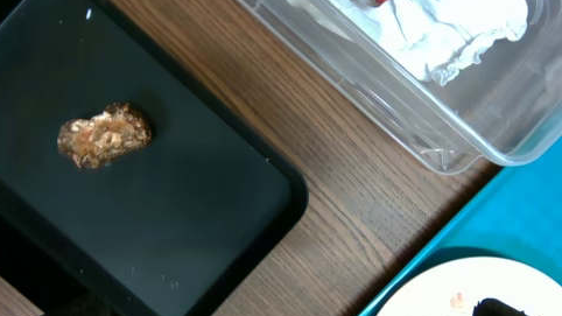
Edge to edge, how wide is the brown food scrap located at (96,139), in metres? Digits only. 0.033
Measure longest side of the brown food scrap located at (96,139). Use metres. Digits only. 0.065
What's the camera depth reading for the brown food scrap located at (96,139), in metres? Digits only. 0.272
